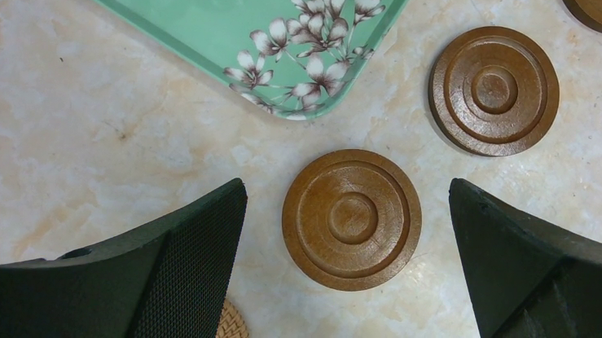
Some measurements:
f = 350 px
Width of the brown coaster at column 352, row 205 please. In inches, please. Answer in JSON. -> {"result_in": 4.3}
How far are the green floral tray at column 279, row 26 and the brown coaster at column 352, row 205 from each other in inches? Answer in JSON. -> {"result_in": 6.2}
